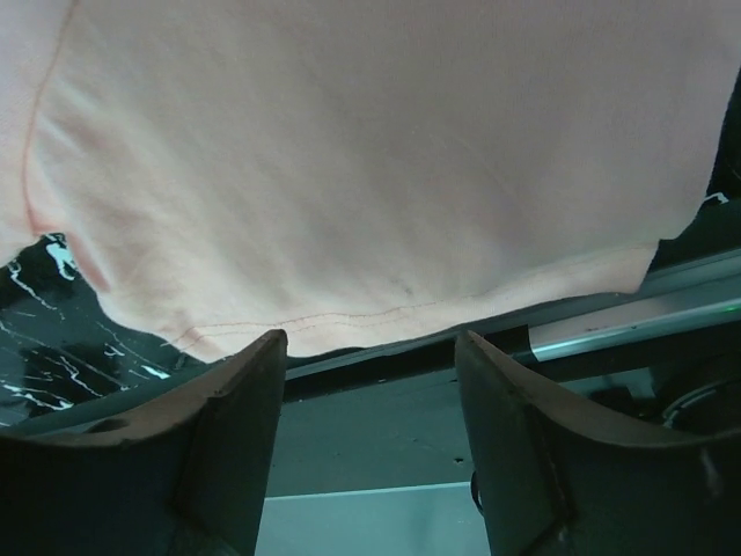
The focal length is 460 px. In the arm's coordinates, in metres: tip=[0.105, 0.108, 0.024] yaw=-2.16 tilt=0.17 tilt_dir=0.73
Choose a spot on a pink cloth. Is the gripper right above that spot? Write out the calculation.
Pink cloth: pixel (340, 173)
Where the gripper would land: (377, 302)
Gap right in the image: about -0.010 m
Gap up in the image: about 0.052 m
Image right, in the arm's axes = (cos(yaw), sin(yaw)) = (cos(-2.16), sin(-2.16)) = (-0.556, -0.831)
Image up, in the arm's axes = (-sin(yaw), cos(yaw)) = (0.831, -0.556)
Move = gap right * image right + gap up * image up = -0.010 * (-0.556, -0.831) + 0.052 * (0.831, -0.556) = (0.049, -0.021) m
Target = tip + move = (0.105, 0.108) + (0.049, -0.021) = (0.154, 0.087) m
Length of the move = sqrt(0.049^2 + (-0.021)^2) = 0.053 m
Lined up (within 0.02 m)? 0.053 >= 0.02, so no
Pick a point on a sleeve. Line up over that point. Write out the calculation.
Sleeve: pixel (31, 23)
Where the gripper would land: (377, 302)
Gap right in the image: about -0.077 m
Gap up in the image: about 0.089 m
Image right, in the arm's axes = (cos(yaw), sin(yaw)) = (cos(-2.16), sin(-2.16)) = (-0.556, -0.831)
Image up, in the arm's axes = (-sin(yaw), cos(yaw)) = (0.831, -0.556)
Move = gap right * image right + gap up * image up = -0.077 * (-0.556, -0.831) + 0.089 * (0.831, -0.556) = (0.117, 0.015) m
Target = tip + move = (0.105, 0.108) + (0.117, 0.015) = (0.222, 0.123) m
Length of the move = sqrt(0.117^2 + 0.015^2) = 0.118 m
Already lined up (within 0.02 m)? 0.118 >= 0.02, so no
